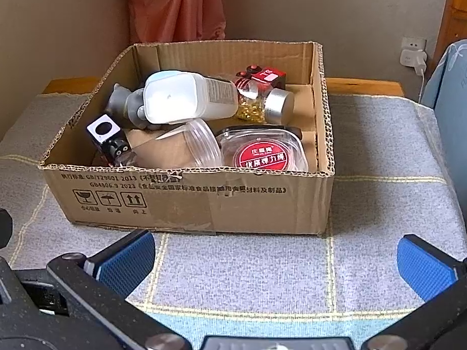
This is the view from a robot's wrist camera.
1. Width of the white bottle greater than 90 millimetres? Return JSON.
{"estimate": false}
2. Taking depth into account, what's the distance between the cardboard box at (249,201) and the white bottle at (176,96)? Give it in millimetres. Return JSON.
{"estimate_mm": 123}
